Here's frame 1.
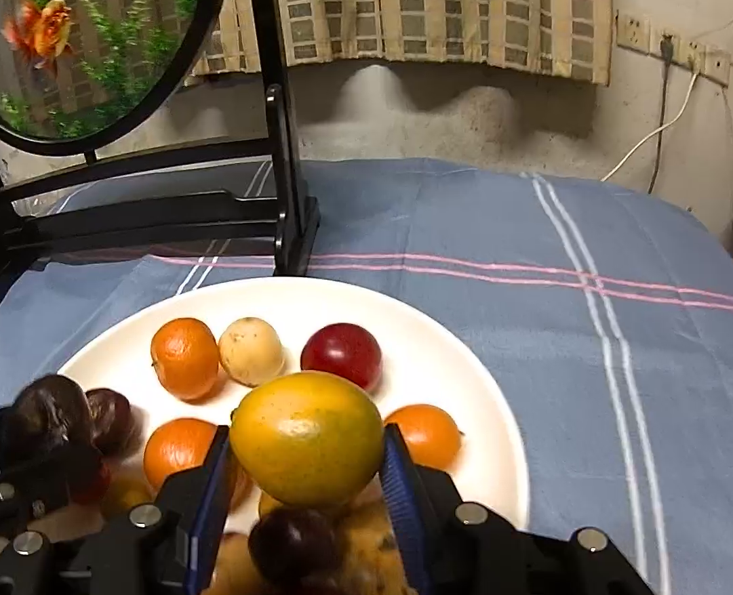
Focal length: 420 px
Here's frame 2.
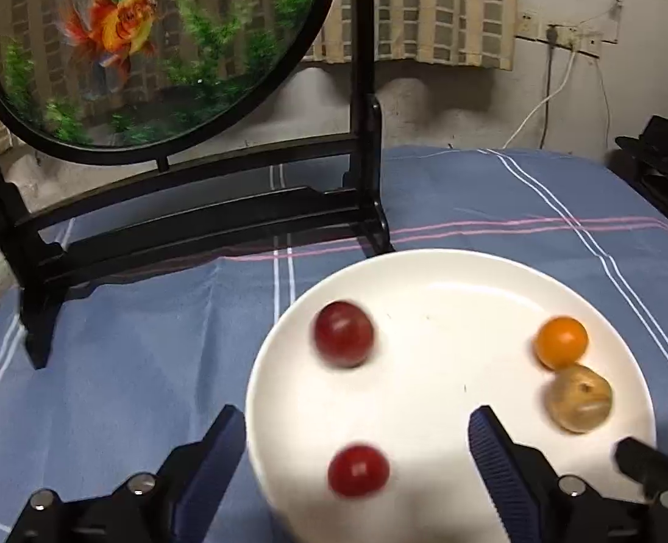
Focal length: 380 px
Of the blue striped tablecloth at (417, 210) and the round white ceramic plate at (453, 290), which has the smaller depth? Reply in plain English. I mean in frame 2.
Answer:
Going with the round white ceramic plate.
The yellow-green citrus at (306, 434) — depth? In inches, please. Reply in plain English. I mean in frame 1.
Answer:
3.7 inches from the camera.
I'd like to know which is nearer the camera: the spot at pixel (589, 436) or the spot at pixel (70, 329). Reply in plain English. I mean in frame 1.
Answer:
That's the spot at pixel (589, 436).
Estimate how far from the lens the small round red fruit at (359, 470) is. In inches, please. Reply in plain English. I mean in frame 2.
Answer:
Around 6.4 inches.
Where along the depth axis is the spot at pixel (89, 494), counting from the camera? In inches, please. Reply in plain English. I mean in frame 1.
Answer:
Roughly 5.6 inches from the viewpoint.
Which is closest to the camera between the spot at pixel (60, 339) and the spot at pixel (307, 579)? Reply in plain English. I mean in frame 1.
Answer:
The spot at pixel (307, 579) is closest.
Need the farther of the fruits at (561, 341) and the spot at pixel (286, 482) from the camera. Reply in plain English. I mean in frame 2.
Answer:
the fruits at (561, 341)
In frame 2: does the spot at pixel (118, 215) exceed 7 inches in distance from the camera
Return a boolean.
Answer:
True
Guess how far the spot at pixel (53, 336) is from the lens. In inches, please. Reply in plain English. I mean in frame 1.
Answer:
10.1 inches.
